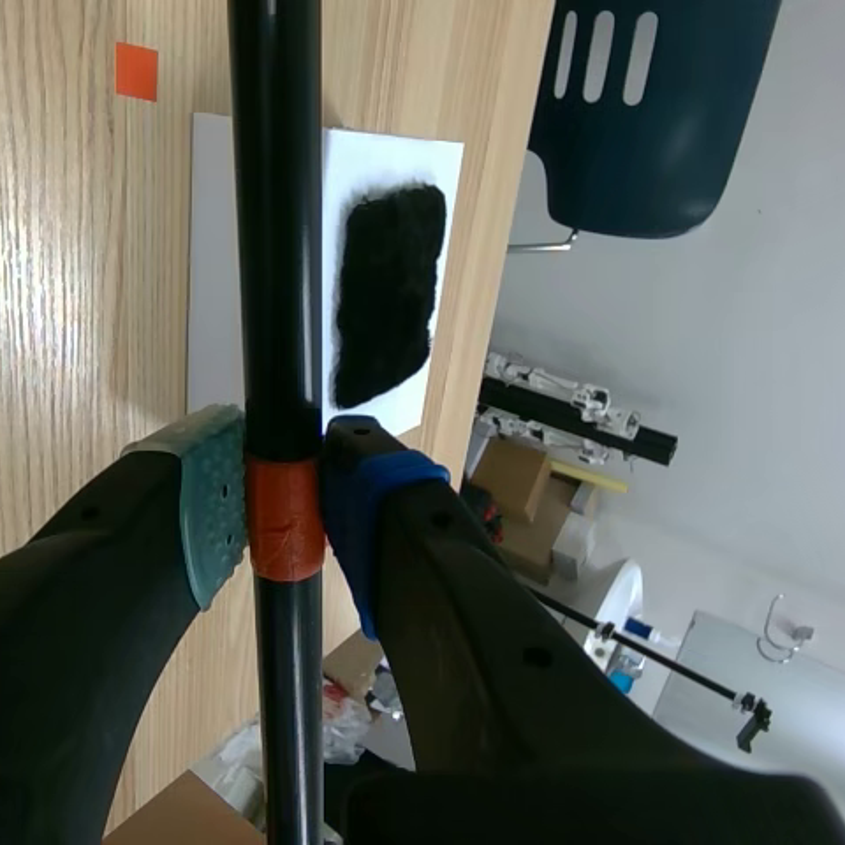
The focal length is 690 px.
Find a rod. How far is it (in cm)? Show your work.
Location: (275, 400)
Edges: (246, 422), (318, 421)
Size in pixels = sqrt((318 - 246)**2 + (422 - 421)**2) = 72 px
Actual size ~ 1.1 cm
Distance = focal length * actual size / size in pixels = 690 * 1.1 / 72 = 10.5 cm
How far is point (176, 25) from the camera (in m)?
0.28
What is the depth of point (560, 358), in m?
2.16
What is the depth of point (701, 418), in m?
2.01
